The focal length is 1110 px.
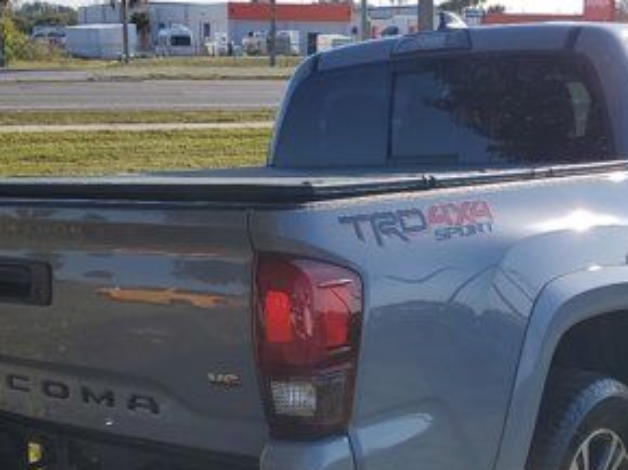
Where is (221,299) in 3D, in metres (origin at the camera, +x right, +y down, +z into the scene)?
(-0.22, 0.15, 2.60)

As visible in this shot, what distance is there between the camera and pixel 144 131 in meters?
19.8

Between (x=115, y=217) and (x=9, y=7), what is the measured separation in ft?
233

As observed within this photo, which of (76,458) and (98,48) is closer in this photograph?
(76,458)

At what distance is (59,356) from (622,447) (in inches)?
72.6

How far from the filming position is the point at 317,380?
8.24ft

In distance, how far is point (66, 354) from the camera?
2968 mm

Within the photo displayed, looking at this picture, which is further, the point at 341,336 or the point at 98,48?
the point at 98,48

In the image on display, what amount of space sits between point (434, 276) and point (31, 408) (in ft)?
3.96

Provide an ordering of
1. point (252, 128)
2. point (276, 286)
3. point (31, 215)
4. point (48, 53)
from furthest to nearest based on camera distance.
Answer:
point (48, 53)
point (252, 128)
point (31, 215)
point (276, 286)

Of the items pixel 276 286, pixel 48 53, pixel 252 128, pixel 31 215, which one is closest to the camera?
pixel 276 286

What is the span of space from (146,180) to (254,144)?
15.1 m

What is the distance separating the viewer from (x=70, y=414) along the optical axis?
9.88ft

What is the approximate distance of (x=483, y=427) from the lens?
2895mm

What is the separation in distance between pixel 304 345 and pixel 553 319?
0.94 m

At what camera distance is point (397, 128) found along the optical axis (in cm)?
450

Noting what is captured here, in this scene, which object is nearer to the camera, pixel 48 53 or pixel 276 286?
pixel 276 286

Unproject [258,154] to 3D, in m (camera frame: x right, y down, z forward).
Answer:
(-0.83, -1.20, 16.86)

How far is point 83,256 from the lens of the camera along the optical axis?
2.87 metres

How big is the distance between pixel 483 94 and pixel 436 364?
5.82 ft

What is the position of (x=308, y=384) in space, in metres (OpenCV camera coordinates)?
(-0.01, 0.34, 2.51)

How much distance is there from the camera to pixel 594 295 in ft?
10.8

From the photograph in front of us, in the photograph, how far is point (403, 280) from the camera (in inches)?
106
